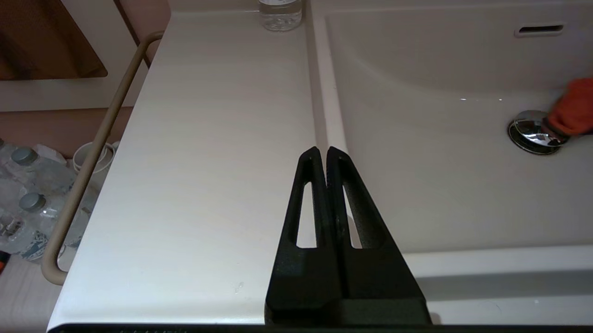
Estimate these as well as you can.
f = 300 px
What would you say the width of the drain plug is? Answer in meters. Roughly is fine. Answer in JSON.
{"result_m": 0.07}
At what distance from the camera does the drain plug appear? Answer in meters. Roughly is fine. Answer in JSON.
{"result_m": 0.41}
